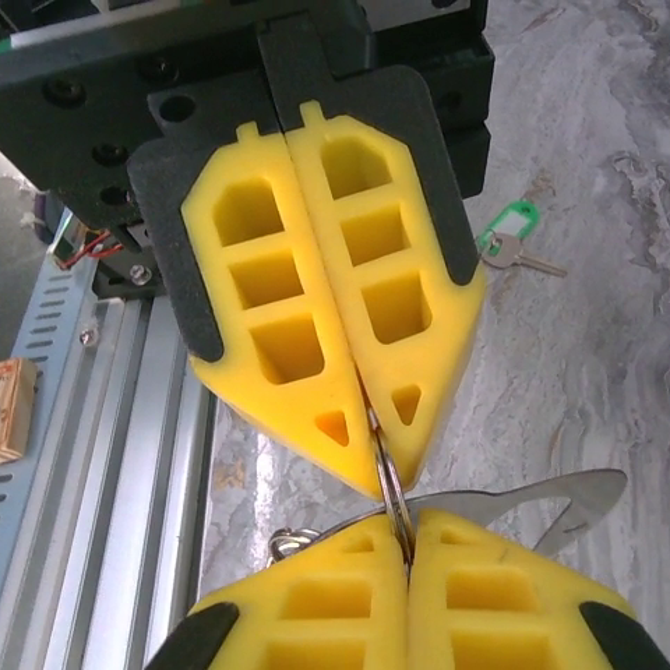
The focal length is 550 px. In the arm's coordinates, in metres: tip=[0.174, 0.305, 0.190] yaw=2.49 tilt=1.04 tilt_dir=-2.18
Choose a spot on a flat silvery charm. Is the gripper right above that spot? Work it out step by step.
Flat silvery charm: at (575, 496)
Going straight down, the gripper lands at: (436, 637)
Offset right in the image ≈ 0.069 m
Offset up in the image ≈ 0.058 m
Image right, in the arm's axes = (cos(yaw), sin(yaw)) = (cos(2.49), sin(2.49)) = (-0.795, 0.606)
Image up, in the arm's axes = (-sin(yaw), cos(yaw)) = (-0.606, -0.795)
Move = offset right × image right + offset up × image up = 0.069 × (-0.795, 0.606) + 0.058 × (-0.606, -0.795) = (-0.090, -0.004) m
Target = tip + move = (0.174, 0.305) + (-0.090, -0.004) = (0.084, 0.301) m
Length of the move = √((-0.090)² + (-0.004)²) = 0.090 m
Lined up (within 0.02 m)? 0.090 ≥ 0.02, so no
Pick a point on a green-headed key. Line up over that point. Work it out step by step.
Green-headed key: at (510, 231)
Going straight down, the gripper lands at: (436, 637)
Offset right in the image ≈ 0.059 m
Offset up in the image ≈ 0.230 m
Image right, in the arm's axes = (cos(yaw), sin(yaw)) = (cos(2.49), sin(2.49)) = (-0.795, 0.606)
Image up, in the arm's axes = (-sin(yaw), cos(yaw)) = (-0.606, -0.795)
Move = offset right × image right + offset up × image up = 0.059 × (-0.795, 0.606) + 0.230 × (-0.606, -0.795) = (-0.186, -0.147) m
Target = tip + move = (0.174, 0.305) + (-0.186, -0.147) = (-0.012, 0.158) m
Length of the move = √((-0.186)² + (-0.147)²) = 0.237 m
Lined up to begin with (within 0.02 m)? 0.237 ≥ 0.02, so no
